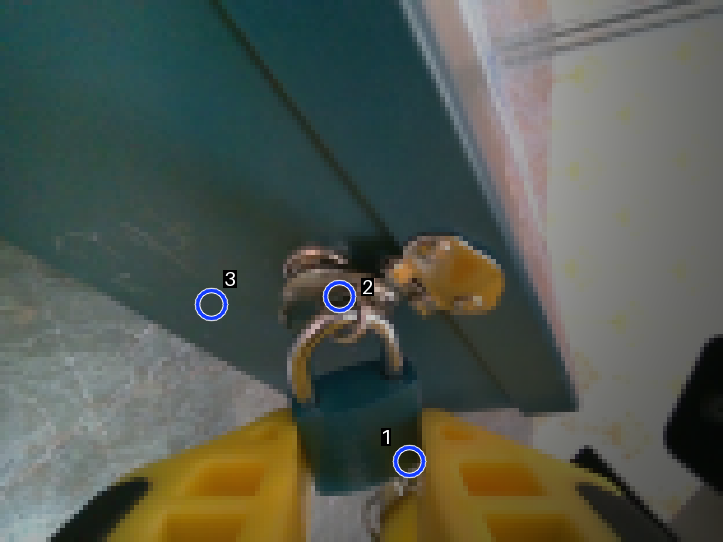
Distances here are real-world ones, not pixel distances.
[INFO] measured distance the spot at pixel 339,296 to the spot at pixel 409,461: 3.6 centimeters
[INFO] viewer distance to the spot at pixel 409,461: 8.4 centimeters
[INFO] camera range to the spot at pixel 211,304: 9.4 centimeters
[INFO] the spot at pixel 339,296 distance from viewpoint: 7.4 centimeters
